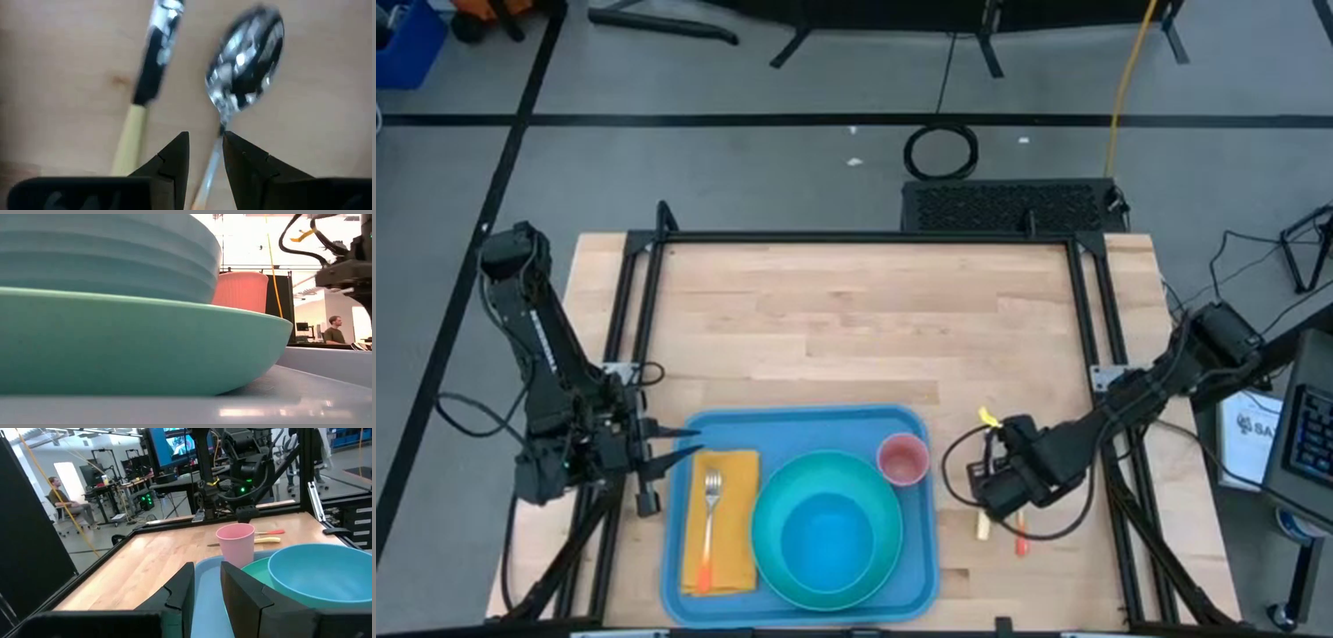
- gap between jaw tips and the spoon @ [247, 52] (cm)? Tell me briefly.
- roughly 6.0 cm
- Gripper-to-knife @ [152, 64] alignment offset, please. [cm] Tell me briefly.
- Jog 3.5 cm to the left and 3.7 cm up.
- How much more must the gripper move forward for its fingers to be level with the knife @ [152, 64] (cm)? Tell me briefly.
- 3.7 cm.
